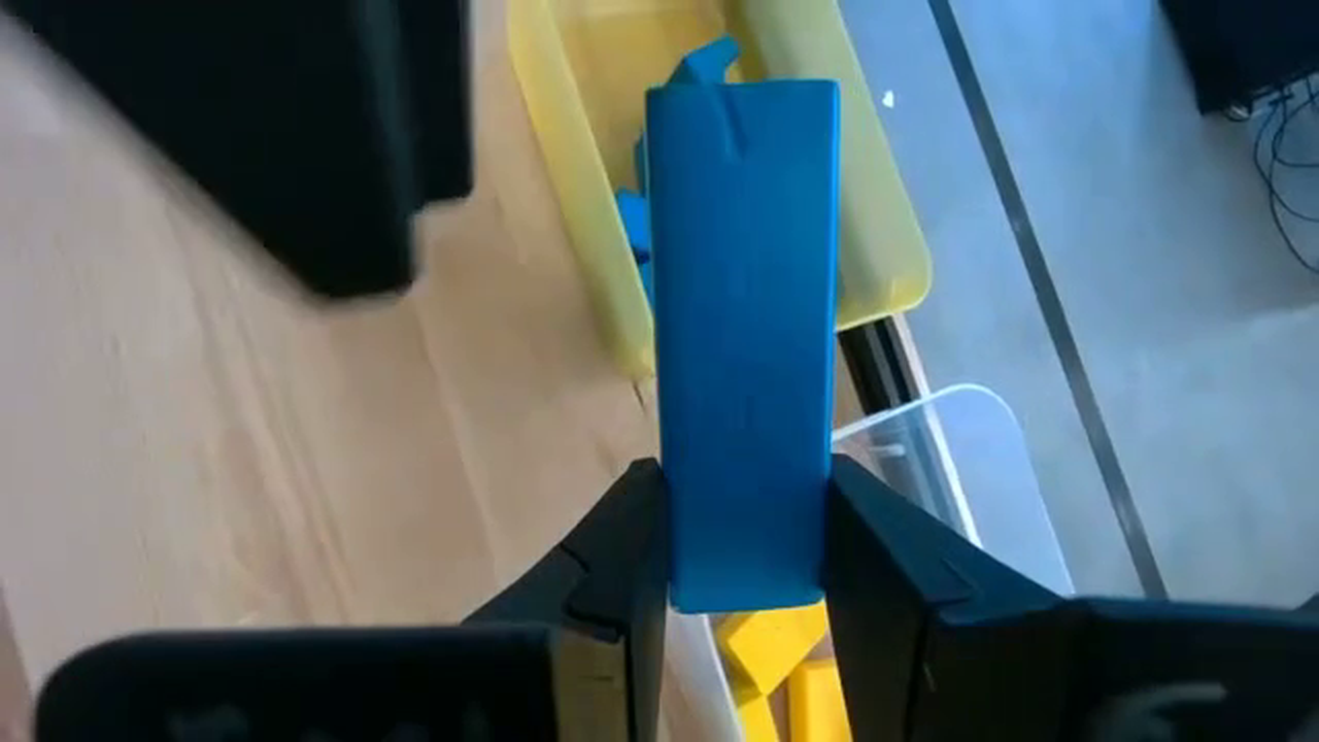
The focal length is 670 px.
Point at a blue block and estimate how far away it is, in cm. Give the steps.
Location: (738, 137)
Opposite edges: (741, 85), (741, 609)
Apparent span = 609 - 85 = 524 px
True span ≈ 7.1 cm
Depth = focal length × true span / apparent span = 670 × 7.1 / 524 = 9.1 cm
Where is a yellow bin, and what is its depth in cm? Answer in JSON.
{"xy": [598, 48], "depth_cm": 31.7}
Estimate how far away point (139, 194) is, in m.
0.231
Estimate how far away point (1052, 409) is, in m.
1.622
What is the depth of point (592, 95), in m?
0.310
